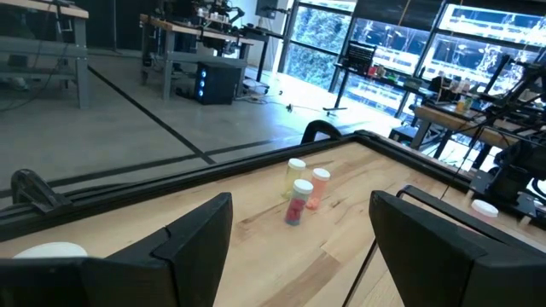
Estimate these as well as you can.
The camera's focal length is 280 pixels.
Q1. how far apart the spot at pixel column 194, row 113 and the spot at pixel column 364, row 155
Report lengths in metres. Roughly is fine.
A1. They're about 2.5 m apart.

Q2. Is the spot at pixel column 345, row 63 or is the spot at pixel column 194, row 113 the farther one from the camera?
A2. Looks like the spot at pixel column 345, row 63.

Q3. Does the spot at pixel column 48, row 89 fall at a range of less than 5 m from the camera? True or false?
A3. True.

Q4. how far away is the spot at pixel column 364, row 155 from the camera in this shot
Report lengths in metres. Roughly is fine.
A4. Close to 0.7 m.

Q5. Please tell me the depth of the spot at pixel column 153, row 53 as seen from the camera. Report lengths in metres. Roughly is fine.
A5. I'd say 3.7 m.

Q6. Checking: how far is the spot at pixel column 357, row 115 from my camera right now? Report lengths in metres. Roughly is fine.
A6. 4.0 m, roughly.

